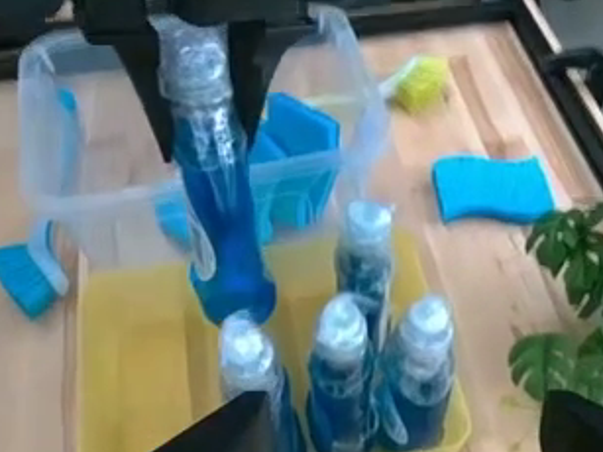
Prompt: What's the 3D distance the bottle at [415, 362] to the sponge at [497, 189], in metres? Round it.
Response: 0.29 m

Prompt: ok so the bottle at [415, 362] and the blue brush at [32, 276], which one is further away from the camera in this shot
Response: The blue brush

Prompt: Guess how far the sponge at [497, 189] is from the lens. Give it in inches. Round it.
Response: 23 in

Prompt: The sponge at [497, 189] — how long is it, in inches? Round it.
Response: 4 in

